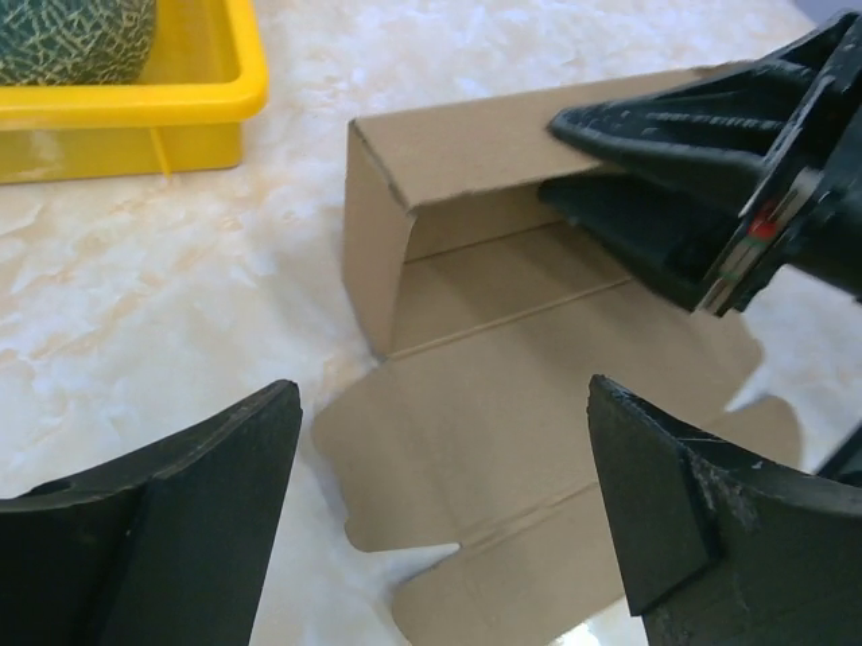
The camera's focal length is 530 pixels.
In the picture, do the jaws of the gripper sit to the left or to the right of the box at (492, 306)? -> Left
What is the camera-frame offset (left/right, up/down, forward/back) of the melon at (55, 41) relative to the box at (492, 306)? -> 6.7 inches to the left, 3.7 inches up, 3.6 inches back
